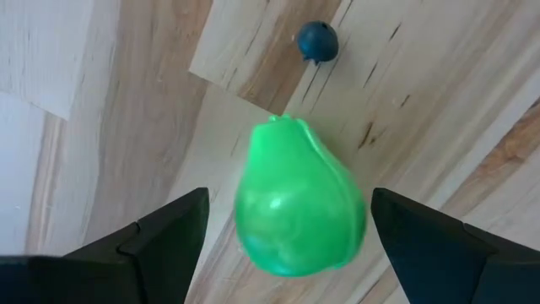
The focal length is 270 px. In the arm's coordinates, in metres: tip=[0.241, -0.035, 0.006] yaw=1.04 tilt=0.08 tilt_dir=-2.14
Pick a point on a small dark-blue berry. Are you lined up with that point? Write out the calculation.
Small dark-blue berry: at (318, 40)
Where the gripper would land: (297, 202)
Offset right in the image: about 0.006 m
Offset up in the image: about 0.060 m
Image right, in the arm's axes = (cos(yaw), sin(yaw)) = (cos(1.04), sin(1.04)) = (0.506, 0.862)
Image up, in the arm's axes = (-sin(yaw), cos(yaw)) = (-0.862, 0.506)
Move = offset right * image right + offset up * image up = 0.006 * (0.506, 0.862) + 0.060 * (-0.862, 0.506) = (-0.049, 0.036) m
New position = tip + move = (0.241, -0.035) + (-0.049, 0.036) = (0.192, 0.001) m
Distance to move = sqrt((-0.049)^2 + 0.036^2) = 0.061 m
Lined up (within 0.02 m)? 0.061 >= 0.02, so no
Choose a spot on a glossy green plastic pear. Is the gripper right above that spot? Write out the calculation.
Glossy green plastic pear: at (295, 203)
Where the gripper would land: (297, 202)
Offset right in the image: about 0.000 m
Offset up in the image: about 0.008 m
Image right, in the arm's axes = (cos(yaw), sin(yaw)) = (cos(1.04), sin(1.04)) = (0.506, 0.862)
Image up, in the arm's axes = (-sin(yaw), cos(yaw)) = (-0.862, 0.506)
Move = offset right * image right + offset up * image up = 0.000 * (0.506, 0.862) + 0.008 * (-0.862, 0.506) = (-0.007, 0.004) m
New position = tip + move = (0.241, -0.035) + (-0.007, 0.004) = (0.234, -0.031) m
Distance to move = sqrt((-0.007)^2 + 0.004^2) = 0.008 m
Lined up (within 0.02 m)? 0.008 < 0.02, so yes
